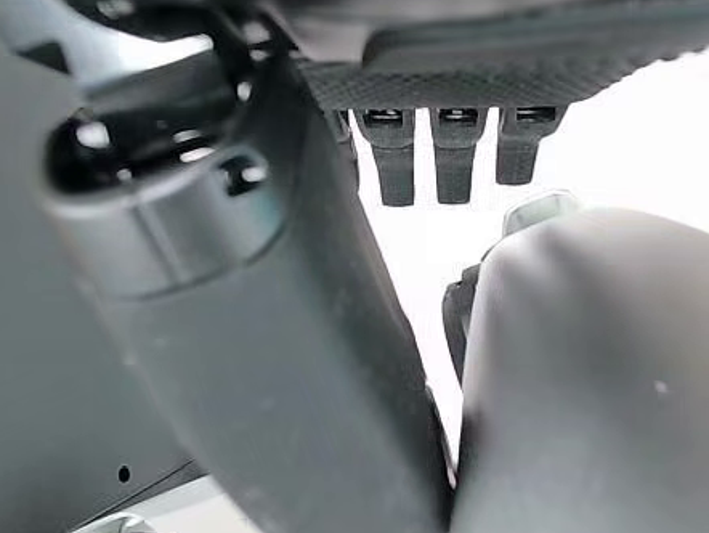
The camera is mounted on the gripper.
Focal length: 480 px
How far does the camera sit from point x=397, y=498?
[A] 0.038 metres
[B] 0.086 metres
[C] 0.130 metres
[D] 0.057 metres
B
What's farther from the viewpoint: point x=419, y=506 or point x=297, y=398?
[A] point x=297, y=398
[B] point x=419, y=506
B
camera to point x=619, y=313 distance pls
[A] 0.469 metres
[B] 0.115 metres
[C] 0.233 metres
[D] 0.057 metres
B
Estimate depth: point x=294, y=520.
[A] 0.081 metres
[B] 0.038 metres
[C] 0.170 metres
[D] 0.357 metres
A
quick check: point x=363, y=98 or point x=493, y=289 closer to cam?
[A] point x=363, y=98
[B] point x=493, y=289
A
